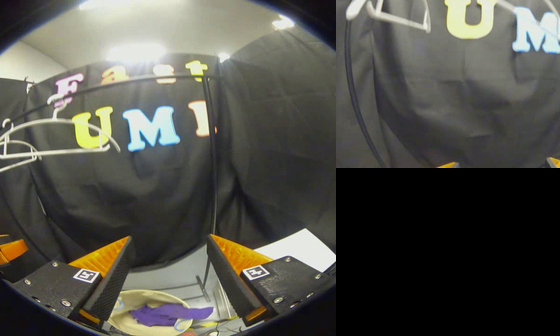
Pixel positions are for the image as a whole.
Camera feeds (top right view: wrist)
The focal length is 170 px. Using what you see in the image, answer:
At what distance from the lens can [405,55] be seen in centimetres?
89.2

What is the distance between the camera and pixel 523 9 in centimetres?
78.4

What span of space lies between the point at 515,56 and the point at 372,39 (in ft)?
2.865

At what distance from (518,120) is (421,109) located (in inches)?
21.95

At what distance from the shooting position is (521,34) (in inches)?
32.10

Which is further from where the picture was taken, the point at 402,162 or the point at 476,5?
the point at 402,162

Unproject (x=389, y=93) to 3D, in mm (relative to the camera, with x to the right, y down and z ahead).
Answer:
(-360, 64, 948)

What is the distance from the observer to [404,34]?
88.5 cm

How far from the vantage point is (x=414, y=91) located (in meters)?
0.922

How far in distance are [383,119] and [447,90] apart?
499mm

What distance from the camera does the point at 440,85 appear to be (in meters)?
0.899

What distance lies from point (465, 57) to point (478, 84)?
17.3cm

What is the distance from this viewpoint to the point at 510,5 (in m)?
0.809

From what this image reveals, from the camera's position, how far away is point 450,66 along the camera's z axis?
0.874 meters

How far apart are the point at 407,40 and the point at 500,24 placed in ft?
1.749

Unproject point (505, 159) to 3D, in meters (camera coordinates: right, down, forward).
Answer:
(0.351, 0.582, 0.954)

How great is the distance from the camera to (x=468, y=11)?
2.787ft

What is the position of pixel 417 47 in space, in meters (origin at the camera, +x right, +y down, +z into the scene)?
(-0.181, -0.230, 0.898)

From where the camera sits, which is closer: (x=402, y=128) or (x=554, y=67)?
(x=554, y=67)

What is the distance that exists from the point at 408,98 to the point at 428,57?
0.939 feet
